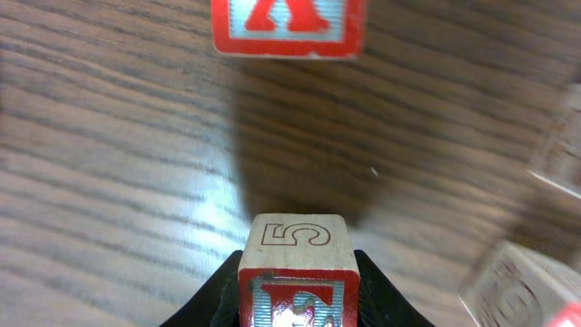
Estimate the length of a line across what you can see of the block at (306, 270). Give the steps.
Actual size ≈ 2.9 cm
Endpoints: (239, 270), (358, 270)
Apparent size = 358 - 239 = 119 px
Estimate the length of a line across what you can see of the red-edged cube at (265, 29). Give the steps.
Actual size ≈ 3.0 cm
Endpoints: (213, 29), (362, 29)
Apparent size = 362 - 213 = 149 px
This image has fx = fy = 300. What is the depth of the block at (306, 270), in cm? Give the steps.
Depth = focal length × actual size / apparent size = 300 × 2.9 / 119 = 7.3 cm
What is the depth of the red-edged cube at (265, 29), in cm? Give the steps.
Depth = focal length × actual size / apparent size = 300 × 3.0 / 149 = 6.0 cm
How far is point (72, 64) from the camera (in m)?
0.091
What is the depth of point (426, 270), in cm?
11.1
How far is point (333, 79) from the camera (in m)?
0.090
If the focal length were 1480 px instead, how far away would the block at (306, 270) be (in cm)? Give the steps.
Depth = focal length × actual size / apparent size = 1480 × 2.9 / 119 = 36.1 cm
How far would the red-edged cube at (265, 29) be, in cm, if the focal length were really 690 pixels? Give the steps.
Depth = focal length × actual size / apparent size = 690 × 3.0 / 149 = 13.9 cm
